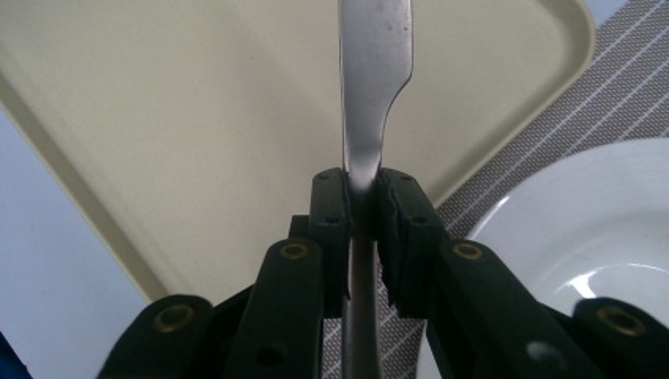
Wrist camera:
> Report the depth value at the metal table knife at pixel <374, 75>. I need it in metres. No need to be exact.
0.10 metres.
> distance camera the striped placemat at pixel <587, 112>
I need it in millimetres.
181 millimetres.
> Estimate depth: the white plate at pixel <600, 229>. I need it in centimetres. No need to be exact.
15 centimetres.
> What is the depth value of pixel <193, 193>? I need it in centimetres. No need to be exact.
18 centimetres.
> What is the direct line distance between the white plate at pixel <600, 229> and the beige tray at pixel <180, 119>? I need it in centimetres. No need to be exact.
22 centimetres.
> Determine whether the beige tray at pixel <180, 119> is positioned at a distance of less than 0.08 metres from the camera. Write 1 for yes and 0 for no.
0
